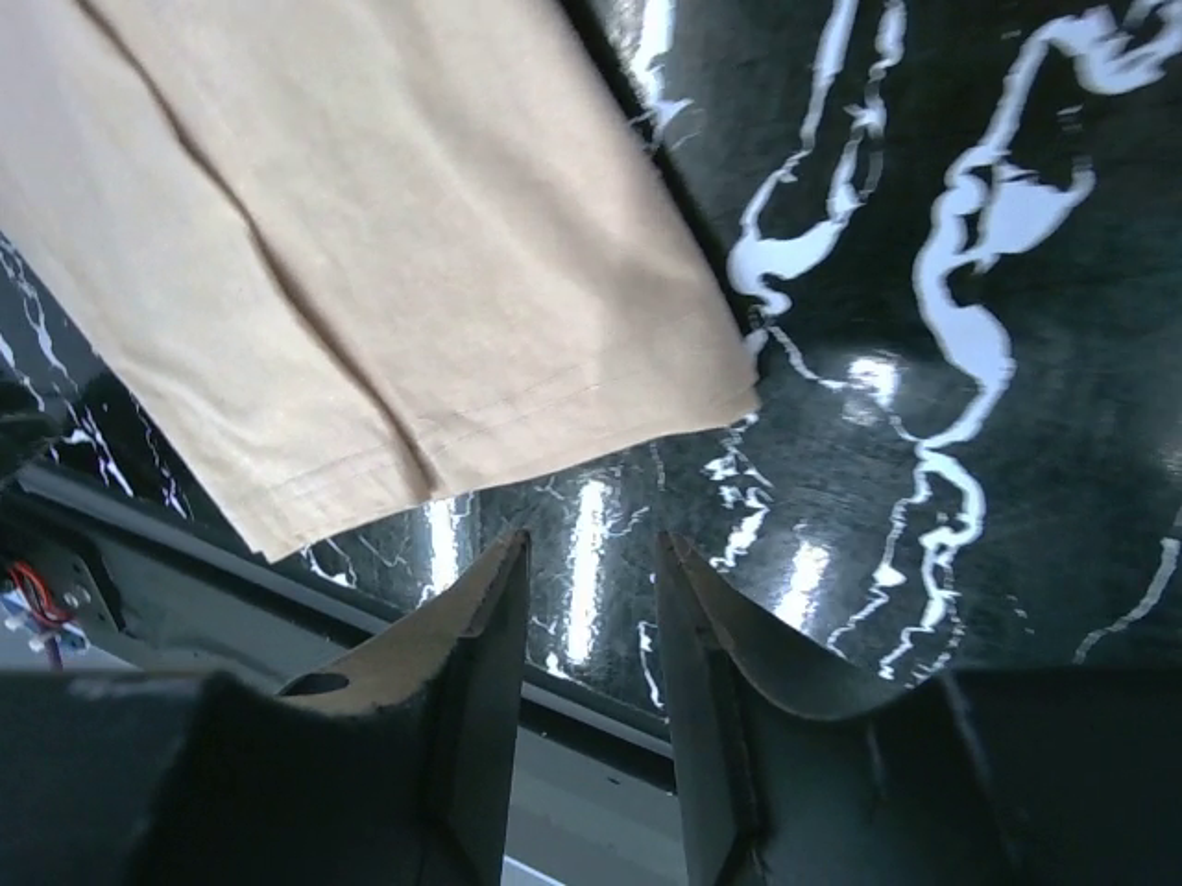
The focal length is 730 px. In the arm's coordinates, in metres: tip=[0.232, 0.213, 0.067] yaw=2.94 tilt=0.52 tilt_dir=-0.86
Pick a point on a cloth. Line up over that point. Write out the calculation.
Cloth: pixel (372, 244)
Where the gripper would land: (671, 430)
Error right in the image ≈ -0.090 m
Error up in the image ≈ 0.038 m
Image right, in the arm's axes = (cos(yaw), sin(yaw)) = (cos(2.94), sin(2.94)) = (-0.980, 0.200)
Image up, in the arm's axes = (-sin(yaw), cos(yaw)) = (-0.200, -0.980)
Move = error right × image right + error up × image up = -0.090 × (-0.980, 0.200) + 0.038 × (-0.200, -0.980) = (0.081, -0.055) m
New position = tip + move = (0.232, 0.213) + (0.081, -0.055) = (0.313, 0.158) m
Length of the move = √(0.081² + (-0.055)²) = 0.098 m
Already lined up (within 0.02 m)? 0.098 ≥ 0.02, so no
